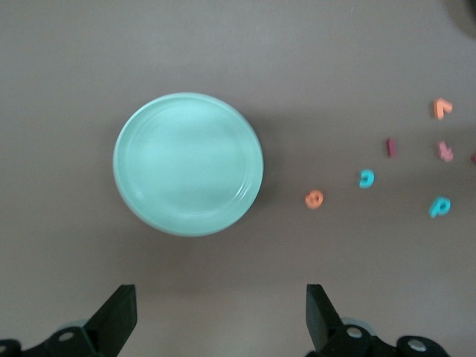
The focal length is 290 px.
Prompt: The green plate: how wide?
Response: 19.7 centimeters

